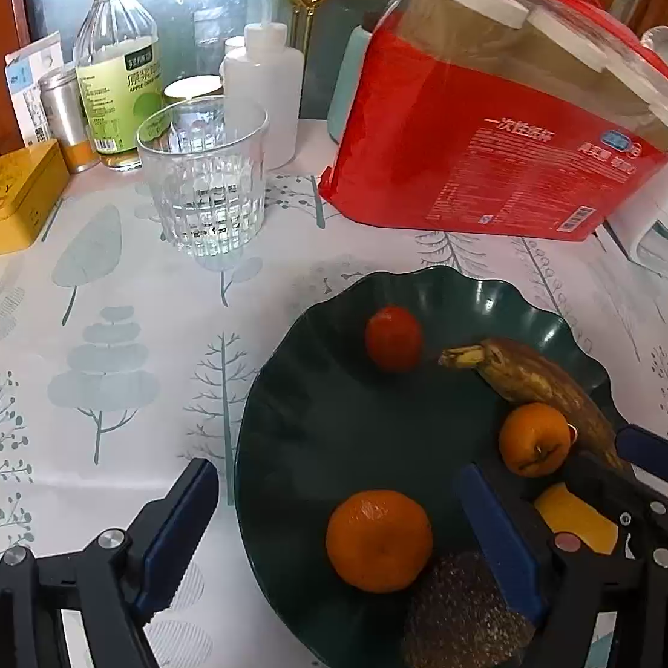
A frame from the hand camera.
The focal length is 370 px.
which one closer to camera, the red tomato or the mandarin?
Closer: the mandarin

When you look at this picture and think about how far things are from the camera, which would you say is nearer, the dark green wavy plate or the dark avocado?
The dark avocado, it seems.

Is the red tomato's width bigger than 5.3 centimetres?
No

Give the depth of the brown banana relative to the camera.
Roughly 18.5 centimetres.

